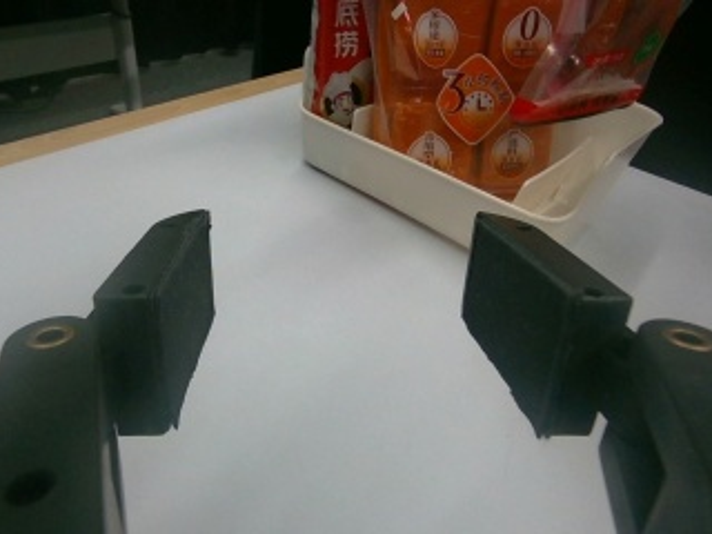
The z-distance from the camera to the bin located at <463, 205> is 32cm.
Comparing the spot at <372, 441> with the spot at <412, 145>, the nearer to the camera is the spot at <372, 441>.
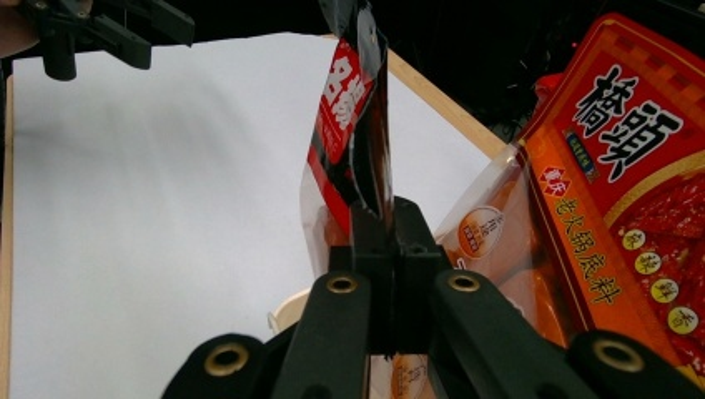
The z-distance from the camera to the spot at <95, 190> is 36cm.
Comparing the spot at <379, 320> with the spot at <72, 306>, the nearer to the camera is the spot at <379, 320>.
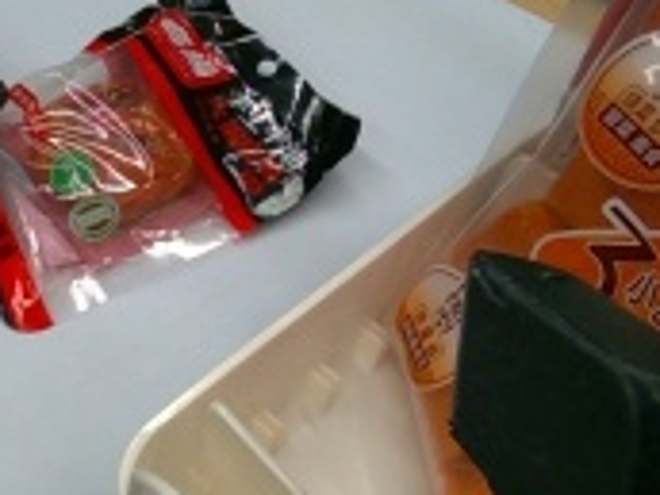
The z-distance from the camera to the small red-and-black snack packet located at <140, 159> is 30cm.
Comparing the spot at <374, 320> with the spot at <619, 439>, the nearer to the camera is the spot at <619, 439>.
